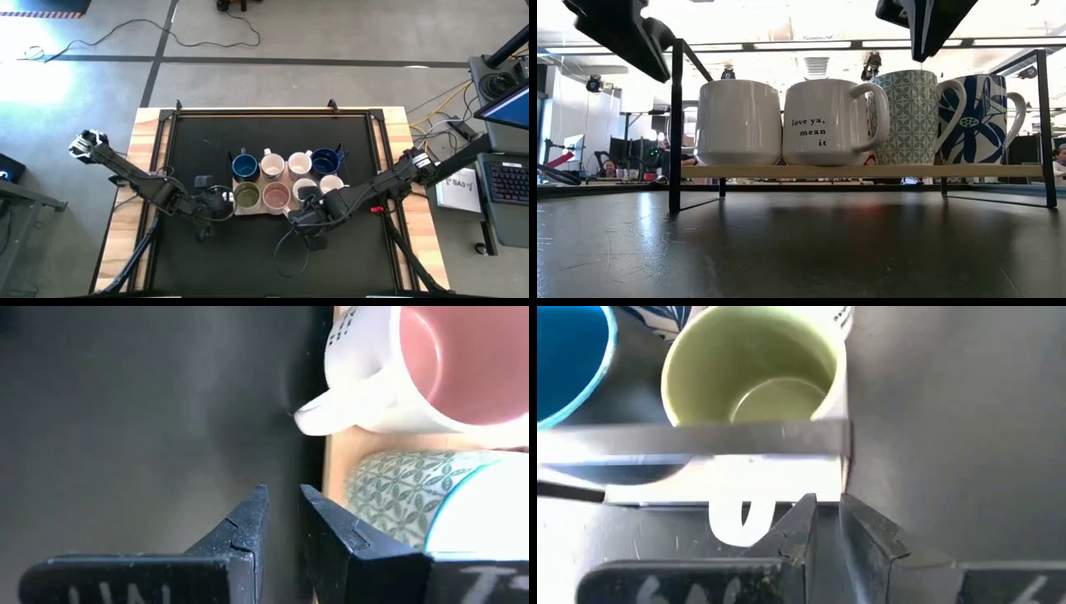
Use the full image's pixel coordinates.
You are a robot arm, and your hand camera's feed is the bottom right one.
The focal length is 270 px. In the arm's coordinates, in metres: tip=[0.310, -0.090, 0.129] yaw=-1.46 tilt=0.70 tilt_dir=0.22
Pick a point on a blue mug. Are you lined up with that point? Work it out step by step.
Blue mug: at (570, 365)
Spot straight below the gripper: (831, 531)
Gap right in the picture ≈ -0.151 m
Gap up in the picture ≈ 0.088 m
Picture right, in the arm's axes = (cos(yaw), sin(yaw)) = (cos(-1.46), sin(-1.46)) = (0.111, -0.994)
Picture up, in the arm's axes = (-sin(yaw), cos(yaw)) = (0.994, 0.111)
Move = gap right · picture right + gap up · picture up = -0.151 · (0.111, -0.994) + 0.088 · (0.994, 0.111) = (0.071, 0.160) m
Goal = tip + move = (0.310, -0.090) + (0.071, 0.160) = (0.381, 0.070) m
Distance to move = √(0.071² + 0.160²) = 0.175 m
Lined up (within 0.02 m)? 0.175 ≥ 0.02, so no
